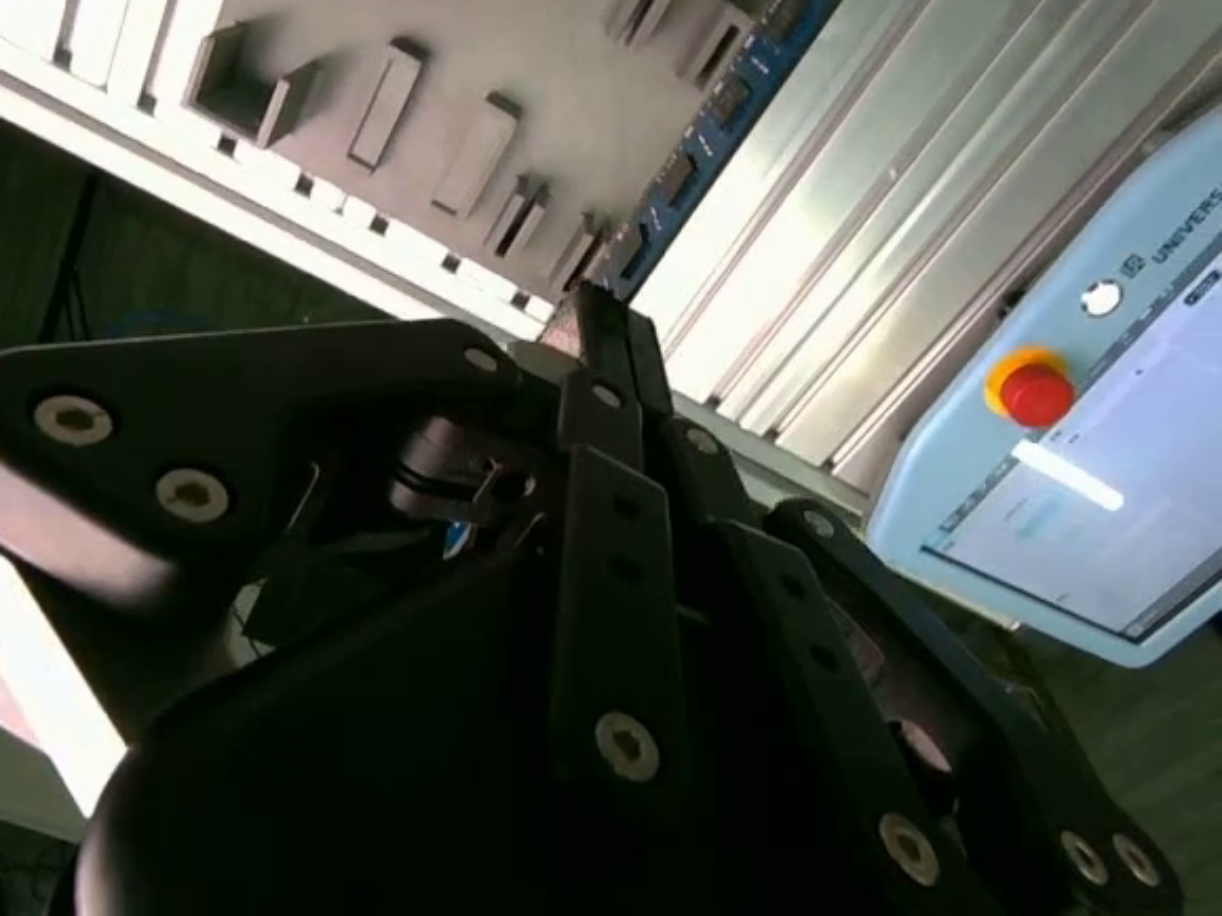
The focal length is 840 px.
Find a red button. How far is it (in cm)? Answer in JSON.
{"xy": [1037, 393], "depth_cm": 37.8}
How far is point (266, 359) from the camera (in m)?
0.09
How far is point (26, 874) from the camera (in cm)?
218.4
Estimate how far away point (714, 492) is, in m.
0.12
